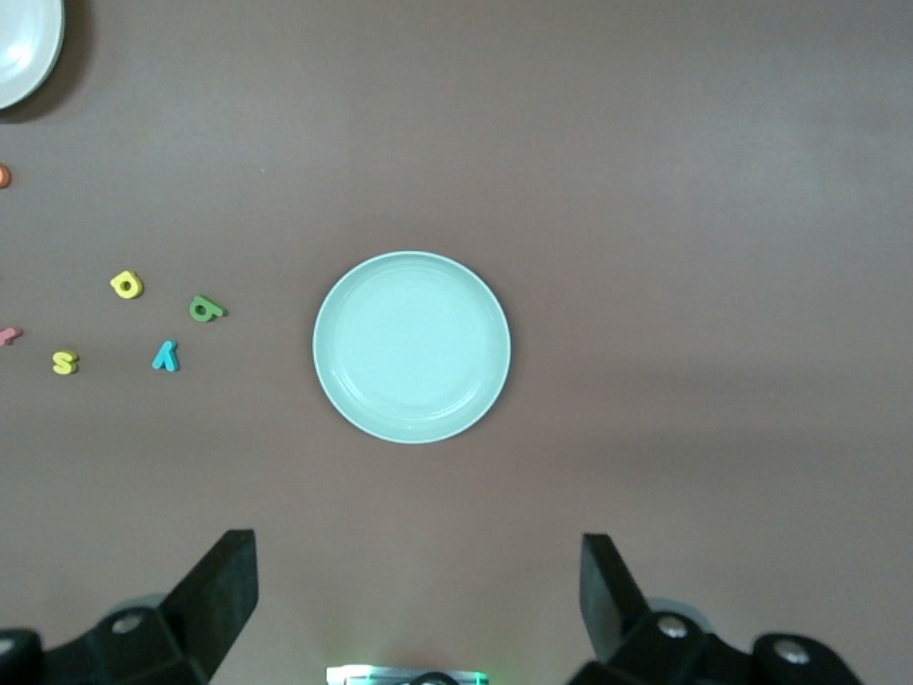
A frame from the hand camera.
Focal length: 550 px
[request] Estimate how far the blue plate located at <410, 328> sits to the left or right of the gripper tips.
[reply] Approximately 3.7 centimetres to the left.
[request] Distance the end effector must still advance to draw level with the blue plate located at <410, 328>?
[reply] 41.4 centimetres.
